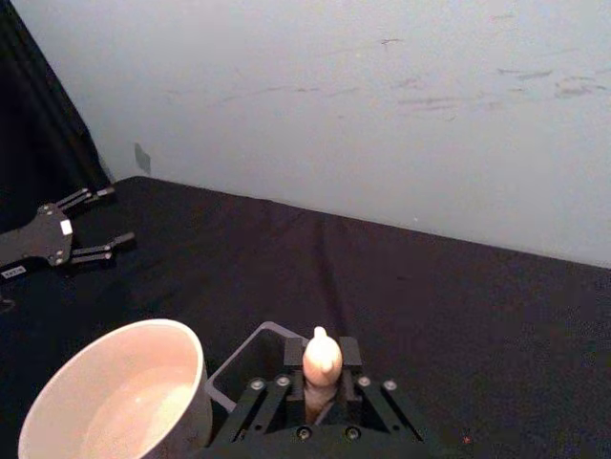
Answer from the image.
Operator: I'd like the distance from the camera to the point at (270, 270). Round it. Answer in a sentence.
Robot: In this image, the depth of the point at (270, 270) is roughly 46 cm.
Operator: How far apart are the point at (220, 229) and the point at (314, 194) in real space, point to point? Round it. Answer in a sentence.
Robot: Measured point to point, the point at (220, 229) and the point at (314, 194) are 15 cm apart.
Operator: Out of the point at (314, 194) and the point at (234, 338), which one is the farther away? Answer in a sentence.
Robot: Depth comparison of the point at (314, 194) and the point at (234, 338): the farther is the point at (314, 194).
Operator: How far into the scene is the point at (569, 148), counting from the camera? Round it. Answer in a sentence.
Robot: Seen from the camera, the point at (569, 148) lies at a depth of 32 cm.
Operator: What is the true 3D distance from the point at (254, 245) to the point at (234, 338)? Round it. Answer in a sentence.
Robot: As the crow flies, the point at (254, 245) to the point at (234, 338) is 16 cm.
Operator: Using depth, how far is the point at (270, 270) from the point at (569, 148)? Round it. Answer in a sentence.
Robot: From the point at (270, 270) to the point at (569, 148) it is 32 cm.
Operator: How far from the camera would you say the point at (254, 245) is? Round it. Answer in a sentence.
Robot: The distance from the camera to the point at (254, 245) is 51 cm.
